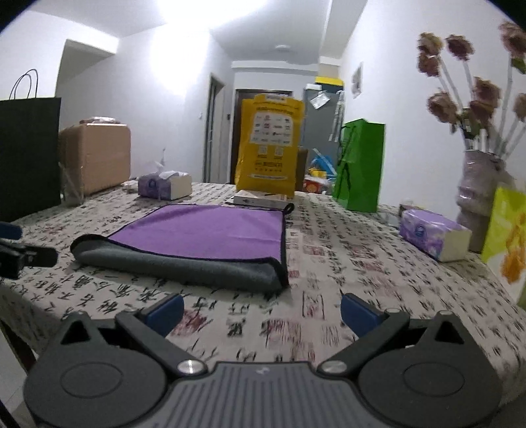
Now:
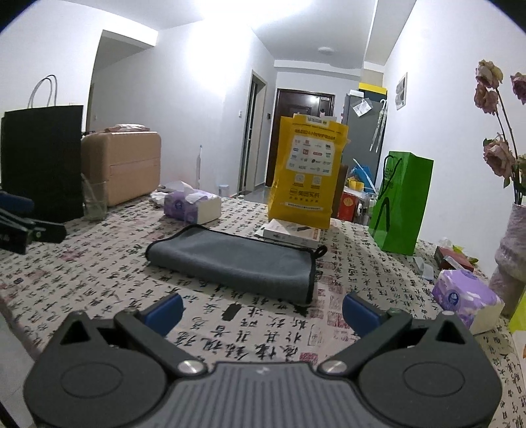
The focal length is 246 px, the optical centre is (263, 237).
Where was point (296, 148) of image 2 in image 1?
[257, 123]
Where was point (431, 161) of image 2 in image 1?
[382, 125]
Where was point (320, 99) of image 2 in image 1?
hidden
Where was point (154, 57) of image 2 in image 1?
[116, 64]
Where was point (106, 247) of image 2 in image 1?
[87, 220]
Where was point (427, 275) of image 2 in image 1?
[392, 223]
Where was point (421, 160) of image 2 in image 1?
[373, 125]
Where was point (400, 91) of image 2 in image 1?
[356, 80]
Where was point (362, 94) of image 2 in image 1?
[319, 87]
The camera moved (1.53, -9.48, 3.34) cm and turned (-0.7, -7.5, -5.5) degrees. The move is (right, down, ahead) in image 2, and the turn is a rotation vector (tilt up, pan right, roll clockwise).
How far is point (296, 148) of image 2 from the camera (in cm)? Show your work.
Match in image 1: (257, 123)
Lens distortion: too large to triangulate
Estimated depth ≈ 59.7 cm
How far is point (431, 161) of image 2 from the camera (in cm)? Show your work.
Match in image 1: (382, 125)
Lens distortion: too large to triangulate
Estimated depth ≈ 49.8 cm
